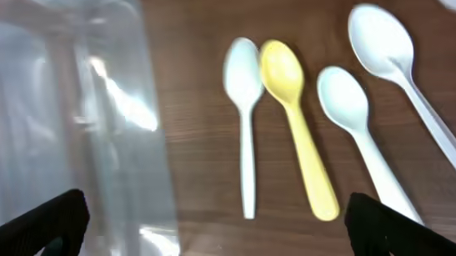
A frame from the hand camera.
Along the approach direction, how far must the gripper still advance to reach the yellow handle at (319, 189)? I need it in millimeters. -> about 108 mm
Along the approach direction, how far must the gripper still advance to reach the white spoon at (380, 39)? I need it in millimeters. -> about 147 mm
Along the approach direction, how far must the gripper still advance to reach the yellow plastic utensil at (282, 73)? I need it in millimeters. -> about 156 mm
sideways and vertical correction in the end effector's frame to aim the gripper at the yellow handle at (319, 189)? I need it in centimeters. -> 8.8 cm to the right, then 9.0 cm down
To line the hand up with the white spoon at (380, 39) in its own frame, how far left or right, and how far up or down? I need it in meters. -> 0.131 m to the right, then 0.029 m up
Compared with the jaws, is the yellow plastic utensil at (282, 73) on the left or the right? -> right
